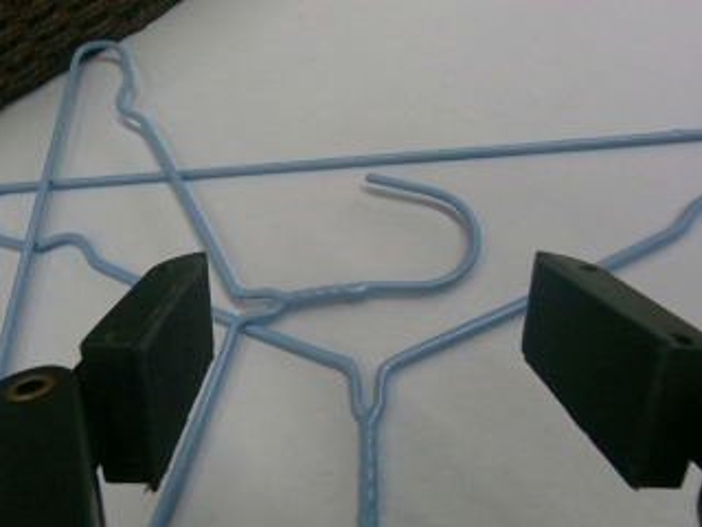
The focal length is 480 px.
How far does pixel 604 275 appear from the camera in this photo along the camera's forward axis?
91 mm

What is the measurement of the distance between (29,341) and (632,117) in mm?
284

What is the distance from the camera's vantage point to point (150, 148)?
24.5cm

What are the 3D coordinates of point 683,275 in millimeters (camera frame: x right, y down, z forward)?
(122, 4, 182)

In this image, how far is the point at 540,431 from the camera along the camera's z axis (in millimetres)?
158

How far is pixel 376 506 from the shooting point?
0.151 meters

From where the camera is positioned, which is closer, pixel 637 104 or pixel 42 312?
pixel 42 312

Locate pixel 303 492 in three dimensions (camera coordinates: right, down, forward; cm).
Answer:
(-1.6, 7.5, 15.5)

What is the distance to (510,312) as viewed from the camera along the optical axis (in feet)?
0.590

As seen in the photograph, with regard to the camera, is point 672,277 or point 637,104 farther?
point 637,104

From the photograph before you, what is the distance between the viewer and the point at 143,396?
6.6 centimetres

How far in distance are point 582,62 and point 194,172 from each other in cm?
20.2

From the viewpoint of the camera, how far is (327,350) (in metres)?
0.179

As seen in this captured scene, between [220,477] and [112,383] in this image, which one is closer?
[112,383]

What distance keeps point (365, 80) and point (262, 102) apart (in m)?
0.057

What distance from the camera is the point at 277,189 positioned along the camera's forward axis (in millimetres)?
222

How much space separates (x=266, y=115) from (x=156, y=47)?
0.342 ft

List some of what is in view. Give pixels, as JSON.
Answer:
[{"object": "pale blue wire hangers", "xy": [343, 295]}]
